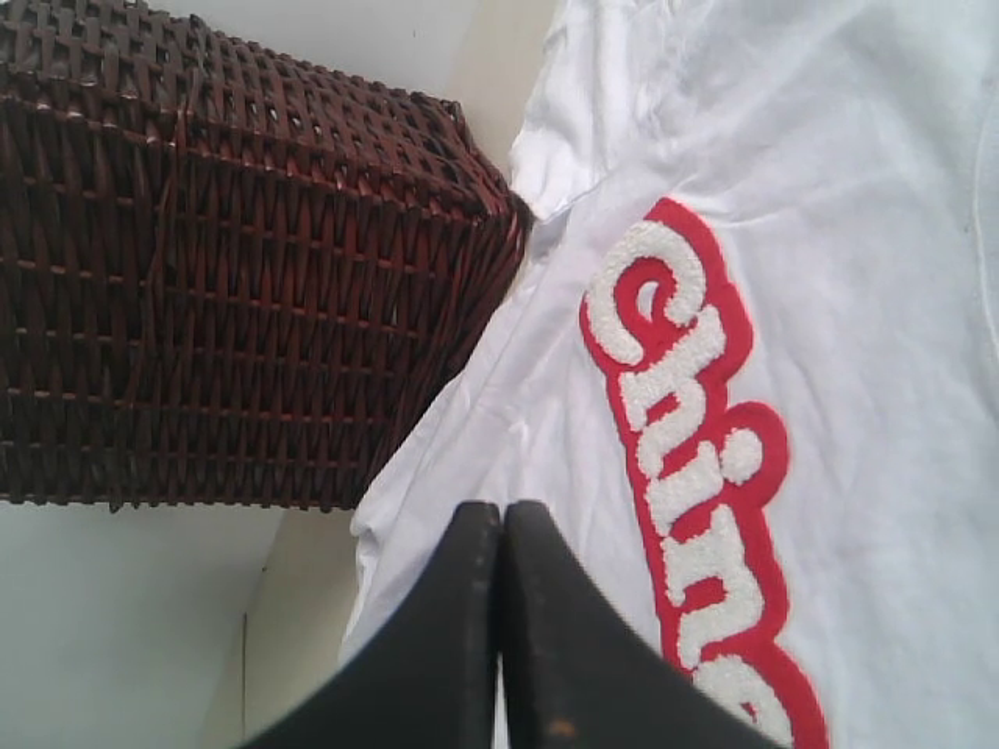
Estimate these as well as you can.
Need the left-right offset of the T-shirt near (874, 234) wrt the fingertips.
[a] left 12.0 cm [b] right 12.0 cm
[b] right 12.0 cm
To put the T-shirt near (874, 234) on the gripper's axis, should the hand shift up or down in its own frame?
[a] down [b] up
[b] up
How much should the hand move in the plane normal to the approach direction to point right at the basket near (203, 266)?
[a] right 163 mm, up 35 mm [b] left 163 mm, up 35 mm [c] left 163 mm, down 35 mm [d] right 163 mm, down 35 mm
[c] left 163 mm, down 35 mm
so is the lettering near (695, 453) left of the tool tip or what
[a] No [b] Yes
[a] No
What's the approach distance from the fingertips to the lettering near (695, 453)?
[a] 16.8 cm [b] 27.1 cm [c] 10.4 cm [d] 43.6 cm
[a] 16.8 cm
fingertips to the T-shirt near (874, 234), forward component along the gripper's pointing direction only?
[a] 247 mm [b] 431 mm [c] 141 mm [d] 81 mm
[c] 141 mm
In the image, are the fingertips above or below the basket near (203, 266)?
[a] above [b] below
[b] below
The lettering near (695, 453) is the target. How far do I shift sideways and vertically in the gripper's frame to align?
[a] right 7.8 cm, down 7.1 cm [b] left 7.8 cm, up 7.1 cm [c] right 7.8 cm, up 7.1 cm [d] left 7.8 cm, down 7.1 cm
[a] right 7.8 cm, down 7.1 cm
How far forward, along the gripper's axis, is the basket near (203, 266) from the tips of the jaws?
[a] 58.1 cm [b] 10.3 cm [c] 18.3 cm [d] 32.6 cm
[d] 32.6 cm
